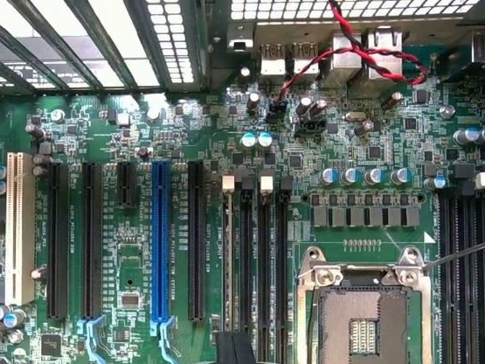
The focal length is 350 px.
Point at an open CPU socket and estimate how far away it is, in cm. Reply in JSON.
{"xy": [361, 332], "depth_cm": 19.6}
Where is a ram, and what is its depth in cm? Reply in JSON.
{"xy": [230, 263], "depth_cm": 19.6}
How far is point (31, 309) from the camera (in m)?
0.205
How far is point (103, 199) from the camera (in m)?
0.206
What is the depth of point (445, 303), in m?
0.194
